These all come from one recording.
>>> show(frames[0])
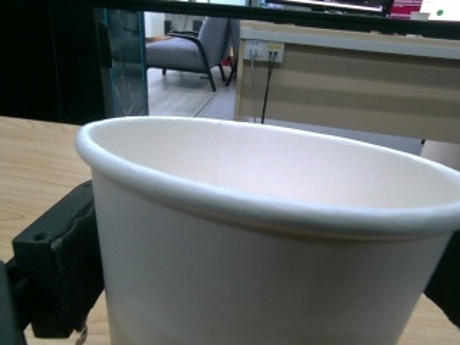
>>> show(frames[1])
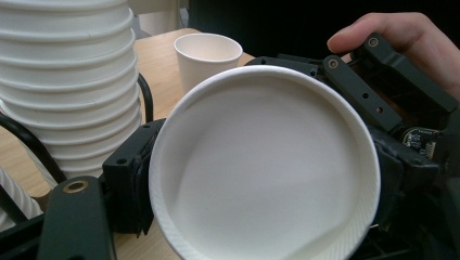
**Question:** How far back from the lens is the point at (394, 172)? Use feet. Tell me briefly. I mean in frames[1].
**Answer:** Somewhere near 0.2 ft.

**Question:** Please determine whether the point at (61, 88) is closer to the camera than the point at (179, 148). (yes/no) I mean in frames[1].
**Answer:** no

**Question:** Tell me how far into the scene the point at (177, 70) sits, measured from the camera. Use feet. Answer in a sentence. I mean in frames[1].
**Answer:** Its depth is about 1.5 ft.

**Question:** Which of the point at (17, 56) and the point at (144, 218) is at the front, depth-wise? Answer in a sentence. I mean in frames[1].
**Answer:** I'd say the point at (144, 218).

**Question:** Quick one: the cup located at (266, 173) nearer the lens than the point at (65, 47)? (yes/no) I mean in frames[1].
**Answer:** yes

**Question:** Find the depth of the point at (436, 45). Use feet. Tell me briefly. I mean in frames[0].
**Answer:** 4.1 ft, roughly.

